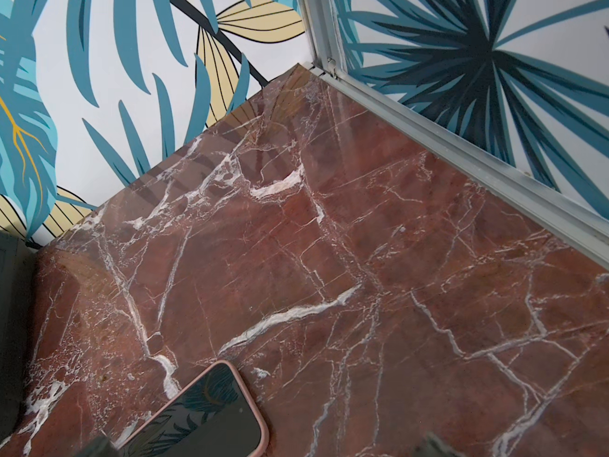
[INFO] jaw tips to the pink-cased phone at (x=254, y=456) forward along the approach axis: 2.9 in.
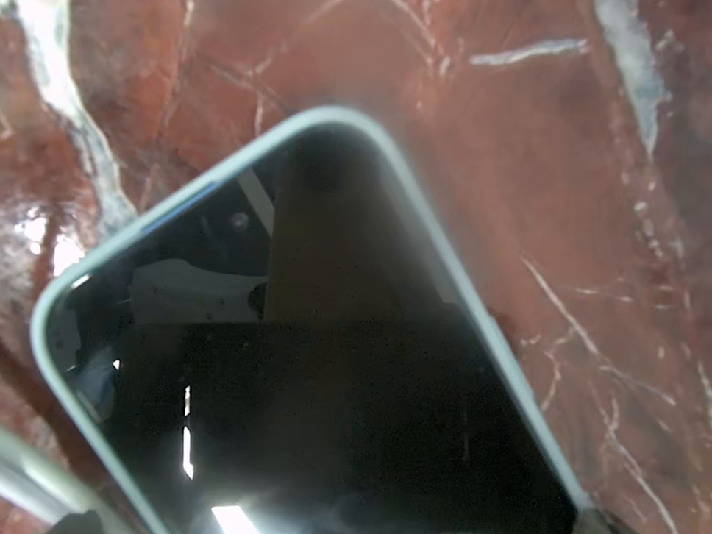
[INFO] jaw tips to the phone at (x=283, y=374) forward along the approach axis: 0.7 in.
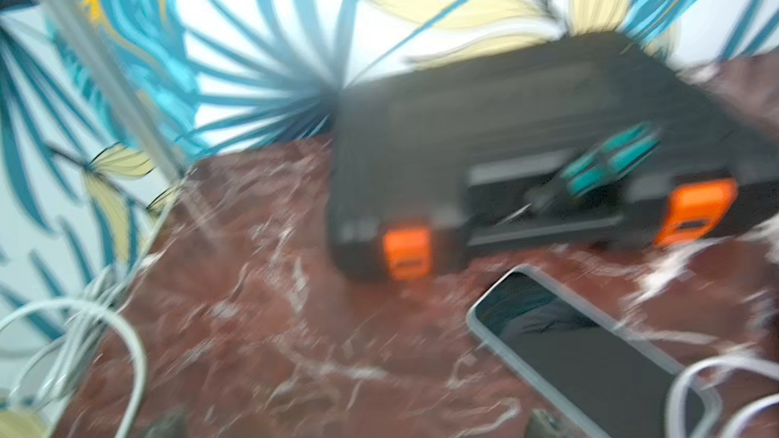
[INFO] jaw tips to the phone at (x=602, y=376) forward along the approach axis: 4.7 in.
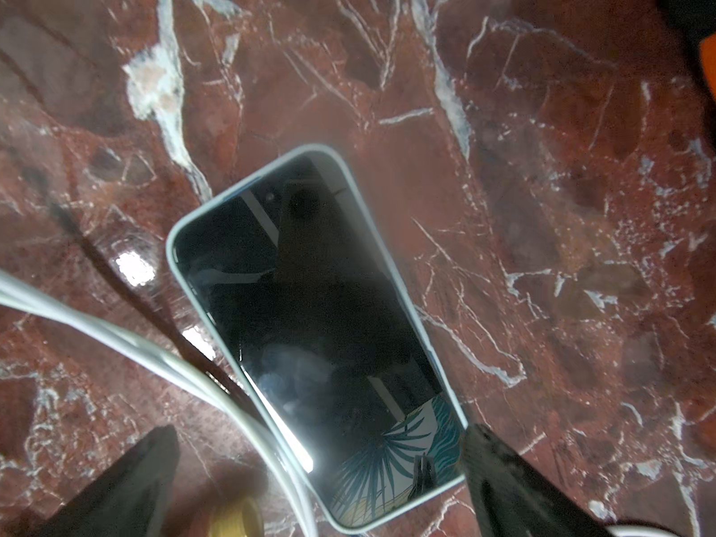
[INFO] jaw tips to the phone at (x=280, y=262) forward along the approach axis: 1.9 in.
